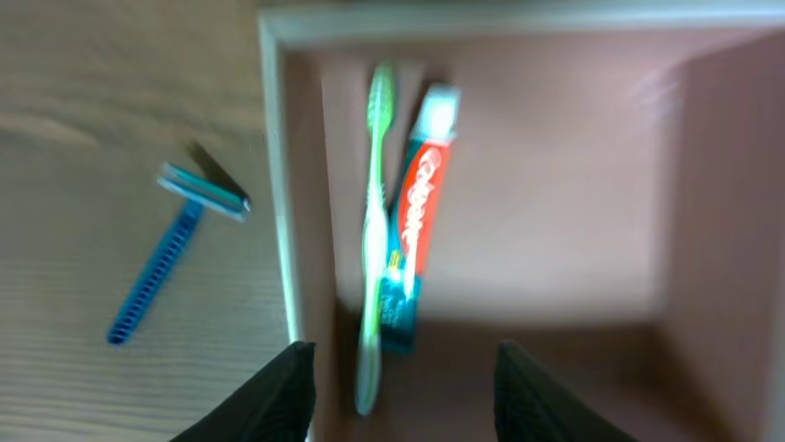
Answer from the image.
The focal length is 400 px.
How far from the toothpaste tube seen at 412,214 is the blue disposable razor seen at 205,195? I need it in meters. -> 0.11 meters
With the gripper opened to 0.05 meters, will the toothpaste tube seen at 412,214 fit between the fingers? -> yes
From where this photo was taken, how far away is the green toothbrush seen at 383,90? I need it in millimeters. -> 202 millimeters
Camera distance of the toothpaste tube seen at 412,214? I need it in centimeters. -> 20 centimeters
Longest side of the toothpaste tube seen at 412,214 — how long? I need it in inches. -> 6 inches
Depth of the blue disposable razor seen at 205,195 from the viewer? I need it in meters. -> 0.21 meters
